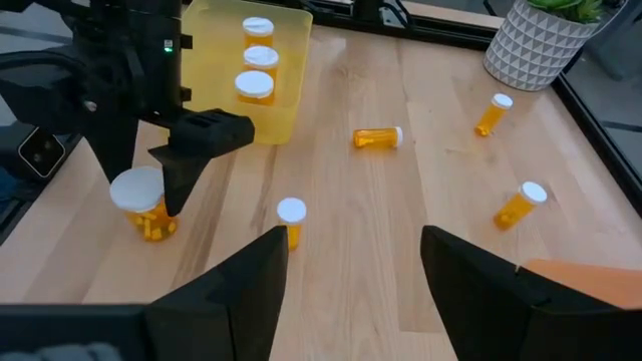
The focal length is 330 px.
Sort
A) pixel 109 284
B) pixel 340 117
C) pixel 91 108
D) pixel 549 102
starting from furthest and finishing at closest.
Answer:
pixel 549 102 → pixel 340 117 → pixel 109 284 → pixel 91 108

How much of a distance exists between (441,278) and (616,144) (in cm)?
57.6

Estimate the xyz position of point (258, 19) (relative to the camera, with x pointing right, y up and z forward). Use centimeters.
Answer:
(-9.5, 24.0, 47.8)

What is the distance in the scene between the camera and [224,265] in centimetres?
7.6

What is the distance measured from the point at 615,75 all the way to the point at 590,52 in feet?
1.06

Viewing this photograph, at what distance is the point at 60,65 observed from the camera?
19.9 cm

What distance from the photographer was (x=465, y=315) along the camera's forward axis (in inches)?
3.10

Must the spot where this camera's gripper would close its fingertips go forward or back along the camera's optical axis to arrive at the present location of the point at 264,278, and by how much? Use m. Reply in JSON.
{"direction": "back", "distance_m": 0.032}

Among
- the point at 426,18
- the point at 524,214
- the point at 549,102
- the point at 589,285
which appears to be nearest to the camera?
the point at 589,285

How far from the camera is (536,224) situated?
1.296 ft

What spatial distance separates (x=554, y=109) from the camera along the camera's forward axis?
56.2 cm

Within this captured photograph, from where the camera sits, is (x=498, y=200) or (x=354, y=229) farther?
(x=498, y=200)

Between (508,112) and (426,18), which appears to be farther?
(426,18)

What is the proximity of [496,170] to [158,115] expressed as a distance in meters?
0.41

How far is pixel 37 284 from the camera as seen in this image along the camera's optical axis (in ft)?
0.91

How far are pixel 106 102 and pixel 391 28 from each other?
0.56 meters

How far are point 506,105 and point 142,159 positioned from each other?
1.548ft

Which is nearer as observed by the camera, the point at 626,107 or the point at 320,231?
the point at 320,231

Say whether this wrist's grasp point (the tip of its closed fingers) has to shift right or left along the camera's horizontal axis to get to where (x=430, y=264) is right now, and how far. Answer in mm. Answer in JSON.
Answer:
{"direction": "right", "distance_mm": 22}

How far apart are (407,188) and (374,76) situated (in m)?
0.24

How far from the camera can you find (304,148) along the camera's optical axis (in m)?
0.42

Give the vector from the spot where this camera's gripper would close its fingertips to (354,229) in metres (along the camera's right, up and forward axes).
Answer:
(0.025, -0.033, 0.248)

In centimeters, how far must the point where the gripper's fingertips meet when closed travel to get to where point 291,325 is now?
21.0

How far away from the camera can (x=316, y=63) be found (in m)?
0.55

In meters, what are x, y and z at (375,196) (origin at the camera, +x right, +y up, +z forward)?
(0.063, -0.017, 0.390)

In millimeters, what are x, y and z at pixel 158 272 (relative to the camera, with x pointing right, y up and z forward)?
(-151, -83, 299)

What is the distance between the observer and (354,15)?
632 mm
